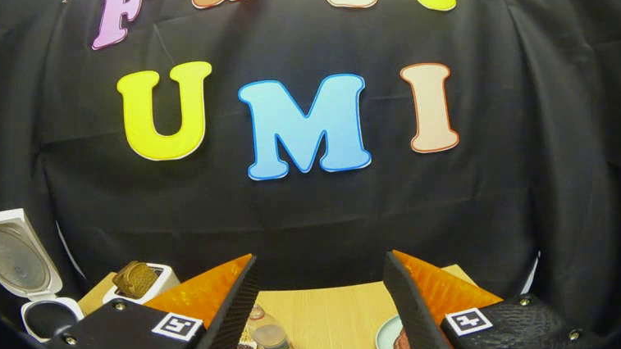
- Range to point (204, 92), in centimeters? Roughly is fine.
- It's roughly 67 centimeters from the lens.
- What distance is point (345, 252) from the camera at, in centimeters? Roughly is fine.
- I'd say 75 centimeters.
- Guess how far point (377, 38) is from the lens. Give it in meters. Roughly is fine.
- Point (377, 38) sits about 0.65 meters away.
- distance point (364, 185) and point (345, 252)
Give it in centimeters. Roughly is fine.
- Estimated: 24 centimeters.
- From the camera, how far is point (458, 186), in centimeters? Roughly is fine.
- Somewhere near 70 centimeters.
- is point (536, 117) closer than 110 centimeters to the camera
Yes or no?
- yes
